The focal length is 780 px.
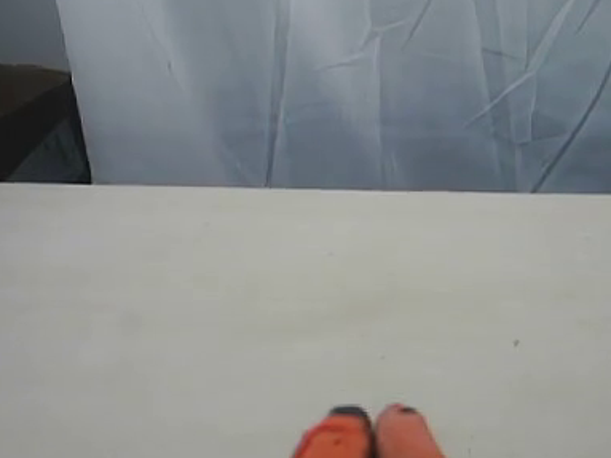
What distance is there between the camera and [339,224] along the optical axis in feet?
2.122

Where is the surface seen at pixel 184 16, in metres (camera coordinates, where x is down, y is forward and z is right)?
(-0.205, 0.783, -0.116)

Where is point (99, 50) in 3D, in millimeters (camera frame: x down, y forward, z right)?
(-176, 808, -202)

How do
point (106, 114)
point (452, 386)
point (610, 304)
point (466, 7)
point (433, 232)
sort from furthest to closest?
1. point (106, 114)
2. point (466, 7)
3. point (433, 232)
4. point (610, 304)
5. point (452, 386)

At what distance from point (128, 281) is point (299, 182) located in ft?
1.036

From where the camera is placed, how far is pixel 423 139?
822 millimetres

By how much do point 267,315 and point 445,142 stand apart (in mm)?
375

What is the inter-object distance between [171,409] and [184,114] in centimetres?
44.4

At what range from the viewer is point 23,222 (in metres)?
0.671

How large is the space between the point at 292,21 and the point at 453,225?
0.916 ft

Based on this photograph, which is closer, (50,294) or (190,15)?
(50,294)

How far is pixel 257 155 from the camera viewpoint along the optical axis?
0.840 meters

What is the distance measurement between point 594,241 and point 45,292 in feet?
1.342

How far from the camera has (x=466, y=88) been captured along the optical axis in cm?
79.2

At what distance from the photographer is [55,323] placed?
20.73 inches

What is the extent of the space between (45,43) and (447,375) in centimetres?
73.7

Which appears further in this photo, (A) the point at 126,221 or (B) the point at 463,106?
(B) the point at 463,106

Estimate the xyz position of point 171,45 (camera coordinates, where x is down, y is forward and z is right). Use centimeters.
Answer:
(-18.0, 79.6, -13.1)

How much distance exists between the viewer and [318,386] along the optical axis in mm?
452

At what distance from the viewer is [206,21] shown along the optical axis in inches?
30.88

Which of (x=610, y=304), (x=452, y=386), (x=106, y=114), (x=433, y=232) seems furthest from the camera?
(x=106, y=114)

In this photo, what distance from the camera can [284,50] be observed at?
0.792m
